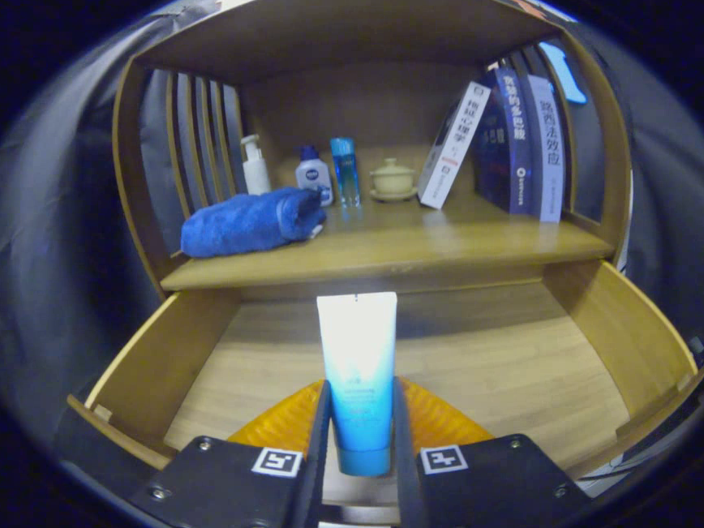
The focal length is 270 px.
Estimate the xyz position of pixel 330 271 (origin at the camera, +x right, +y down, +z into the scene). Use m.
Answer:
(-0.018, 0.007, 0.225)

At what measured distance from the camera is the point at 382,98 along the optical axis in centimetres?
42.8

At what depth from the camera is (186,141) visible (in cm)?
28.3

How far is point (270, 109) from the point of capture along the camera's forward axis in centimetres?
44.0

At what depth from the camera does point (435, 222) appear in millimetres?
315

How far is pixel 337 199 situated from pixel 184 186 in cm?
28.8

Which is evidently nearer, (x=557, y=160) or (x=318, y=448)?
(x=318, y=448)

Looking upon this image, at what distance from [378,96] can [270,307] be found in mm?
490

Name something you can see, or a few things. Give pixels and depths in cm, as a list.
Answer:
- pump bottle (255, 166): 41.7 cm
- rolled blue towel (251, 221): 26.4 cm
- small white bottle (314, 176): 44.8 cm
- lidded cup (393, 178): 41.1 cm
- pulled-open wooden drawer (512, 369): 20.8 cm
- white-to-blue squeeze tube (358, 369): 12.0 cm

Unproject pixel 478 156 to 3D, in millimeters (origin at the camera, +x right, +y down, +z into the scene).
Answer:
(237, -244, 430)

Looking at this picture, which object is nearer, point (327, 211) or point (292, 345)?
point (292, 345)

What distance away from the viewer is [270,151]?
0.486 metres

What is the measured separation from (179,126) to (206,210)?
0.160 metres

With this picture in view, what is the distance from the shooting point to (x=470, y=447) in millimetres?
58

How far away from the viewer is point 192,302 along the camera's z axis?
0.897 feet

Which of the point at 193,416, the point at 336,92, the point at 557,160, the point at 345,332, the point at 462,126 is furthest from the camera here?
the point at 336,92

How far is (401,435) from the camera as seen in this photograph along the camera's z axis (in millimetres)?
77

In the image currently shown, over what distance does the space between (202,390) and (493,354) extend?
31.9cm
